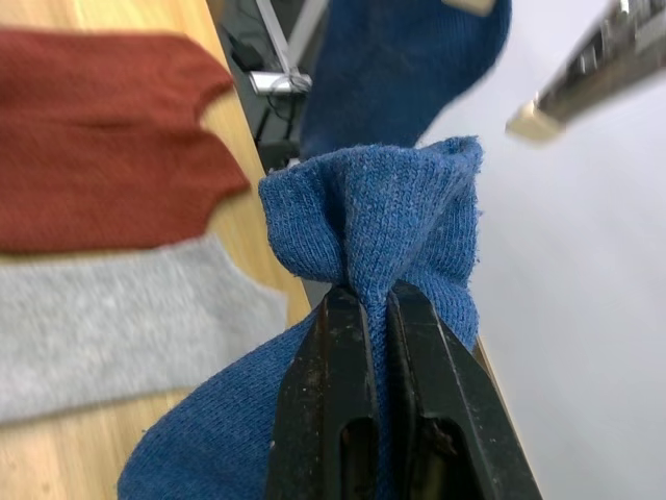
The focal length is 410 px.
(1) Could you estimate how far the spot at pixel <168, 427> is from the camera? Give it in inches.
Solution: 3.8
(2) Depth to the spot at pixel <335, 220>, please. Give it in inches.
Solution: 4.0
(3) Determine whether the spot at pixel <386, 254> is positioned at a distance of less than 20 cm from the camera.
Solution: yes
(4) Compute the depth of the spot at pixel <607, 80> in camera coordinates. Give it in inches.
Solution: 5.2
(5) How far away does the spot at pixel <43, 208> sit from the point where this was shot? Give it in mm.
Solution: 240
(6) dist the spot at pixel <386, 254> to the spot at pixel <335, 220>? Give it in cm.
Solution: 1.7
